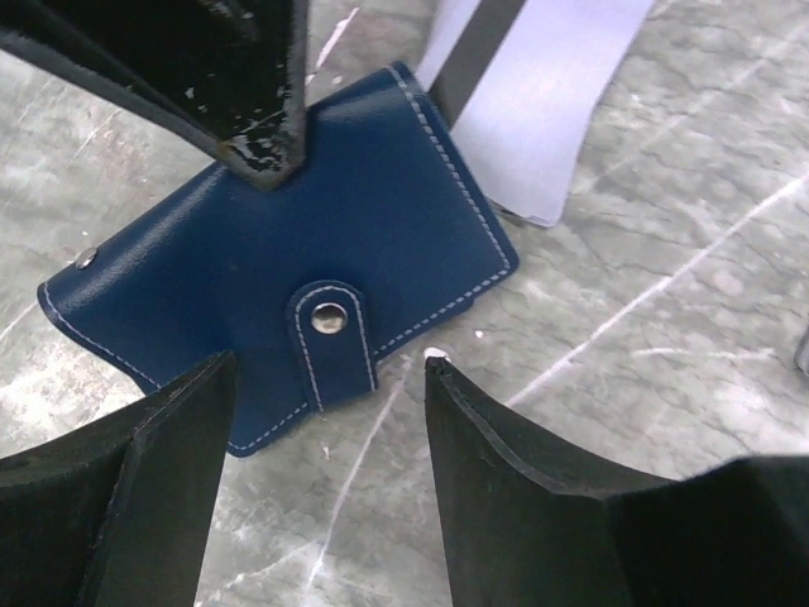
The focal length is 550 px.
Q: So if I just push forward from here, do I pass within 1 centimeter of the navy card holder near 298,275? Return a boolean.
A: false
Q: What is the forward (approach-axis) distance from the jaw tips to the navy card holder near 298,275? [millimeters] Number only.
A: 15
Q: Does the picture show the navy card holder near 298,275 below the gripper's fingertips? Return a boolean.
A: false
